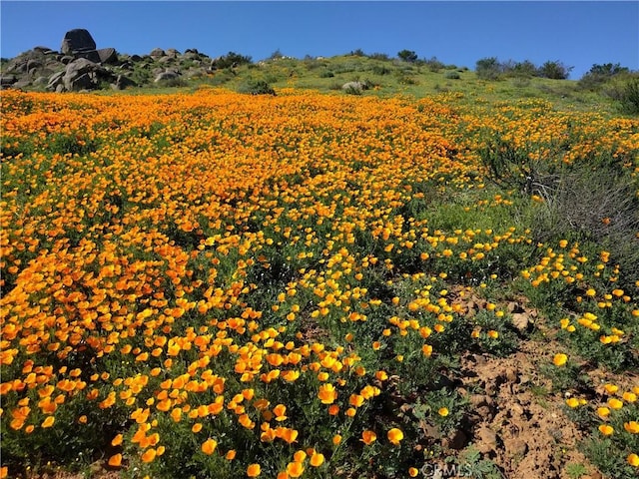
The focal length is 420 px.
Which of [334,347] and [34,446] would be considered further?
[334,347]

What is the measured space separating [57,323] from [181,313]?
1.20 m

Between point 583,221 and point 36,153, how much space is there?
1080cm

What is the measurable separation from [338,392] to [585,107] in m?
20.8

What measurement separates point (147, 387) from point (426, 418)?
241cm

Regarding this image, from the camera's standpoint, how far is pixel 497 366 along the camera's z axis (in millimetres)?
4156

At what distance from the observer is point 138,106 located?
615 inches

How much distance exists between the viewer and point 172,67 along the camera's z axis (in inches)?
1489

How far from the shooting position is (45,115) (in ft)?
41.9

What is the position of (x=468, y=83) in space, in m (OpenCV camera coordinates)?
(9.55, -9.99, 27.05)

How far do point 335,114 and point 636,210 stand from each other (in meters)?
10.1

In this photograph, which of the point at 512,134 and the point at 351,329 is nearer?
the point at 351,329

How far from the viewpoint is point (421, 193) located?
26.1 ft

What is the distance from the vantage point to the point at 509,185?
27.3ft

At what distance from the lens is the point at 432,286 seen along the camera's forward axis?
5273mm

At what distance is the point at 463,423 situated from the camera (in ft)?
11.6

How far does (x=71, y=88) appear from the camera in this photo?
87.4 ft

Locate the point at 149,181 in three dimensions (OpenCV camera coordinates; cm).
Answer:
(-315, -108, 783)

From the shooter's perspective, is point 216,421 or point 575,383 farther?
point 575,383

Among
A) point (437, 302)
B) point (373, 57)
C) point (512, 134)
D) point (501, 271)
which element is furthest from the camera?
point (373, 57)

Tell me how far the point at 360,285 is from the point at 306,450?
2.41 m

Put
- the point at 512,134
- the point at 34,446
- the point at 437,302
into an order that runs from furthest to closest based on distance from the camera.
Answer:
the point at 512,134 → the point at 437,302 → the point at 34,446

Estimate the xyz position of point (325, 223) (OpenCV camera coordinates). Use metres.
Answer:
(0.10, -0.26, 6.63)
